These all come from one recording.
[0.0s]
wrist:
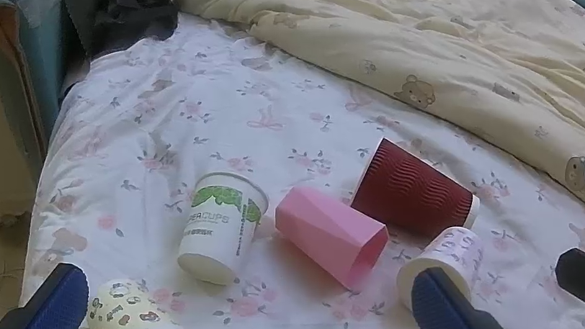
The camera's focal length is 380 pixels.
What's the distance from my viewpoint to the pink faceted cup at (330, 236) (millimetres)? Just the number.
310
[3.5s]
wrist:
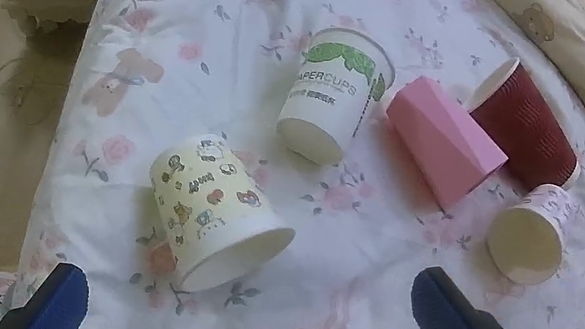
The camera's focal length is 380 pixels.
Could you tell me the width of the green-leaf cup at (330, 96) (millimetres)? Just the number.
53
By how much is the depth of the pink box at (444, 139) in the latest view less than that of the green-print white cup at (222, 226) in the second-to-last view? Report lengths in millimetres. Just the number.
54
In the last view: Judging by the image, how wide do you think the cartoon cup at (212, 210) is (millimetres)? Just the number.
56
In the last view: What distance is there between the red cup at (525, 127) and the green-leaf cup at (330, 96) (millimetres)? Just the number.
192
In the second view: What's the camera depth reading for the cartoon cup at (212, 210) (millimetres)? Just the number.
182
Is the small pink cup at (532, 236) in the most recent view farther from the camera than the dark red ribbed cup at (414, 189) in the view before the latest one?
No
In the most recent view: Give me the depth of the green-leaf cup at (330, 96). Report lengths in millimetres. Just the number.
239
